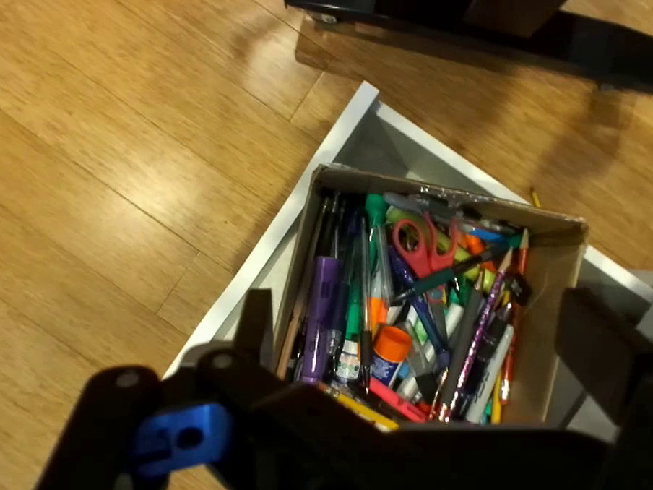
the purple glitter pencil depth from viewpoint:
43cm
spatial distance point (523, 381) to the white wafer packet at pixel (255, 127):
not in this picture
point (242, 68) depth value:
94cm
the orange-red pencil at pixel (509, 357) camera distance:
43cm
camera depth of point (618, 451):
8cm
